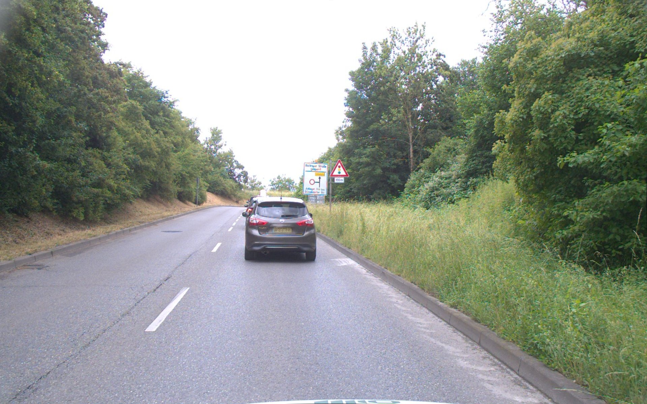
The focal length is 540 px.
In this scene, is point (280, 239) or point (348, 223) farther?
point (348, 223)

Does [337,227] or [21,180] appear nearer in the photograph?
[21,180]

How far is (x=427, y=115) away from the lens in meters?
43.7

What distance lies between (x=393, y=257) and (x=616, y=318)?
672 cm

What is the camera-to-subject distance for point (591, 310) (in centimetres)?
470

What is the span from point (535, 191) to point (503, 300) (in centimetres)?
450

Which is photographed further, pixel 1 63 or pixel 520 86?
pixel 1 63

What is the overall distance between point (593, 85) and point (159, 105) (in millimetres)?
32497

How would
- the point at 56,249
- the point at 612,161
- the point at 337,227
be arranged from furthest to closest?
the point at 337,227
the point at 56,249
the point at 612,161

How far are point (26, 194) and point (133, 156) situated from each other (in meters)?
10.2

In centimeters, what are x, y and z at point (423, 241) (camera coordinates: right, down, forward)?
(173, 75, 995)

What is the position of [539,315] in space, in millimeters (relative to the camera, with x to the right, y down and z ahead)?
(2057, 1084, 5306)

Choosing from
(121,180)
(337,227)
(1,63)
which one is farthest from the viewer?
(121,180)

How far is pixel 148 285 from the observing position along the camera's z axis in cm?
935

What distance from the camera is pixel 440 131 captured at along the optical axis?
42439mm

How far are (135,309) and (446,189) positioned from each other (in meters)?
21.4

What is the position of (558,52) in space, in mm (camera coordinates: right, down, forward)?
(3335, -2035, 7904)

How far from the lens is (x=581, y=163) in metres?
7.65

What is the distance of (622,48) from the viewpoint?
796cm

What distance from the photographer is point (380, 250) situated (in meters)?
12.4

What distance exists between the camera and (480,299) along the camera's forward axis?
6632mm

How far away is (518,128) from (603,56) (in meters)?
1.55

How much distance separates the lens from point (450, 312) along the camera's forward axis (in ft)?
22.7
